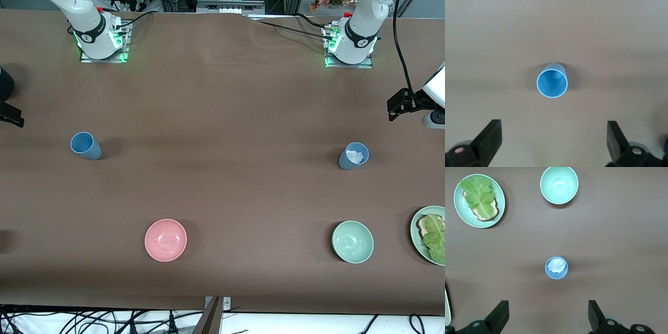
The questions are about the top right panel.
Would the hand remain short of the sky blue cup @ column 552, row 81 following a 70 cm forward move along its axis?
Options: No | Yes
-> No
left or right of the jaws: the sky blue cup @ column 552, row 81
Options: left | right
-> left
